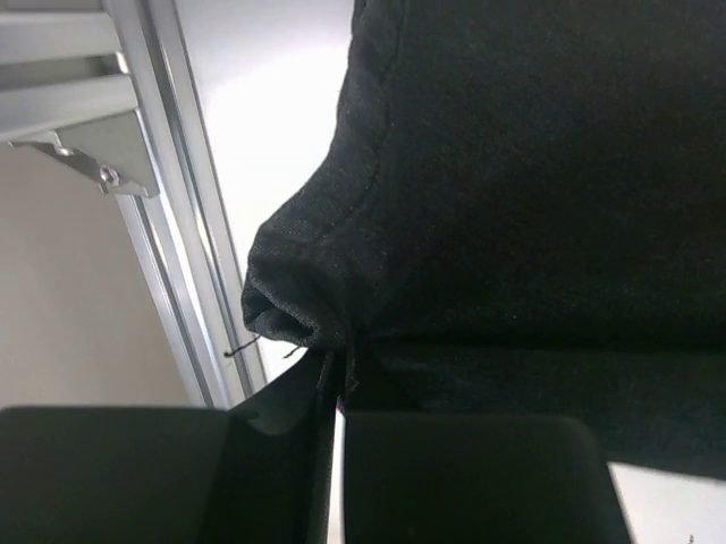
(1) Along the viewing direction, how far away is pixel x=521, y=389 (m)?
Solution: 0.134 m from the camera.
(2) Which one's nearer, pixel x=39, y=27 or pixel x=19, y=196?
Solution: It's pixel x=39, y=27.
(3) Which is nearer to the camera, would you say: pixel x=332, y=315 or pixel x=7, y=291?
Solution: Pixel x=332, y=315, it seems.
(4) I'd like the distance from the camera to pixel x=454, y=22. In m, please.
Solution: Pixel x=454, y=22 sits about 0.141 m away.
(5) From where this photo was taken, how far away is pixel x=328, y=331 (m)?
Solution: 0.123 m.
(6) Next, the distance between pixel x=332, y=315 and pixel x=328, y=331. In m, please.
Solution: Around 0.006 m.
